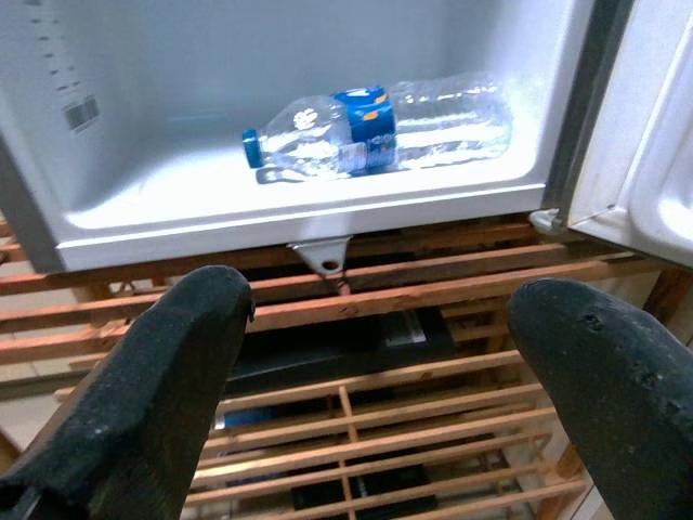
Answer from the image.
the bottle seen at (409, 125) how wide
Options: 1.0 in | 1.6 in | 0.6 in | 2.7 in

2.7 in

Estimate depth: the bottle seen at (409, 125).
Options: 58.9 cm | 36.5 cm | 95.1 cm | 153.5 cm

36.5 cm

